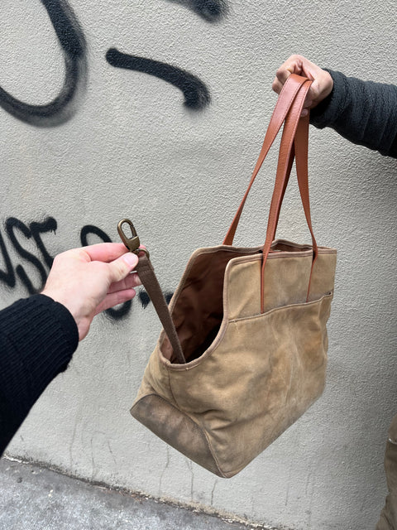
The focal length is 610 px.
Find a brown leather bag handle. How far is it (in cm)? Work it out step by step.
Pixel: (284, 170)
Endpoints: (262, 310), (307, 80)
Size in the image = √((307 − 262)² + (310 − 80)²) = 234 px
Real size ≈ 35.4 cm
Distance = focal length × real size / size in the image = 610 × 35.4 / 234 = 92.3 cm
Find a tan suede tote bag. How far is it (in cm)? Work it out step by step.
Pixel: (241, 327)
Endpoints: (202, 463), (308, 82)
Size in the image = √((308 − 202)² + (463 − 82)²) = 395 px
Real size ≈ 61.0 cm
Distance = focal length × real size / size in the image = 610 × 61.0 / 395 = 94.2 cm
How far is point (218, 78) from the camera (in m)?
1.223
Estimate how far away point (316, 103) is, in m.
0.983
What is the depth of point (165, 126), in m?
1.292
